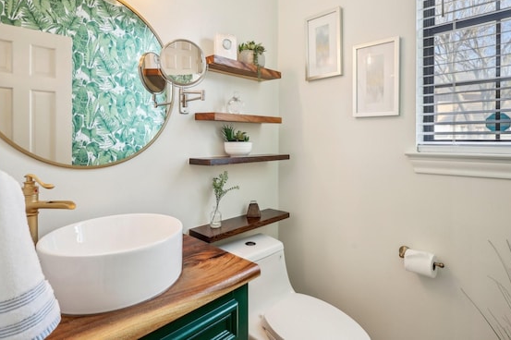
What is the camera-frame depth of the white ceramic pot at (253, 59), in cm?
160.6
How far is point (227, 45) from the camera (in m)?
1.496
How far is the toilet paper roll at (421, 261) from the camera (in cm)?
127.0
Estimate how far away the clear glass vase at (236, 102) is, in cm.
158.0
